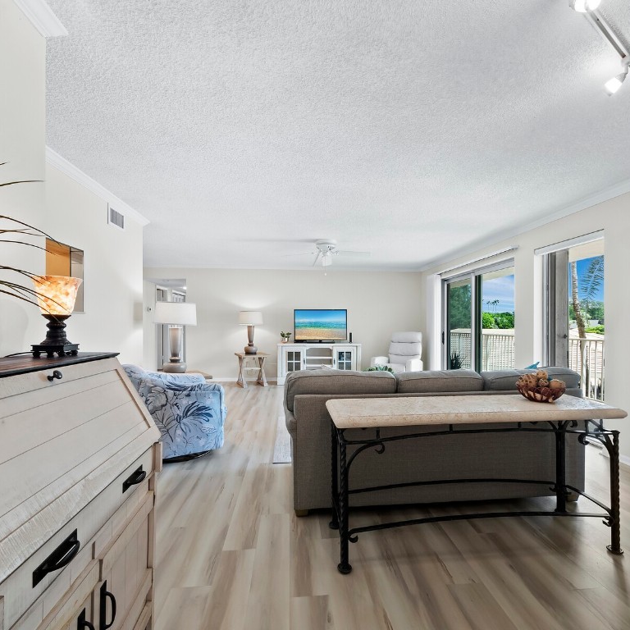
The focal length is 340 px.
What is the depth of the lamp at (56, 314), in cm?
123.2
